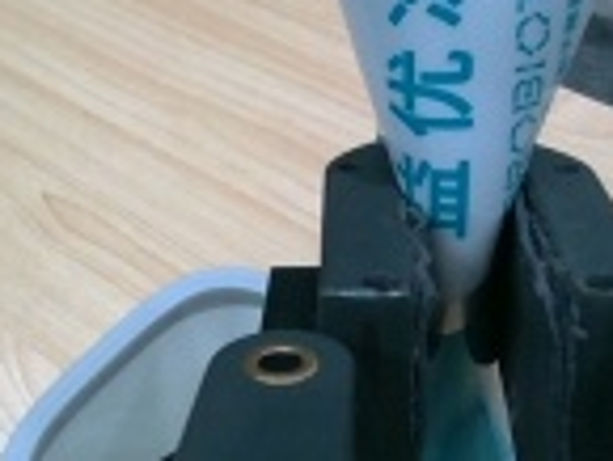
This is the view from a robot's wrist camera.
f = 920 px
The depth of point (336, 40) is 445 millimetres.
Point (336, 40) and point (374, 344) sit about 382 millimetres from each other.
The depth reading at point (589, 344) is 74 millimetres.
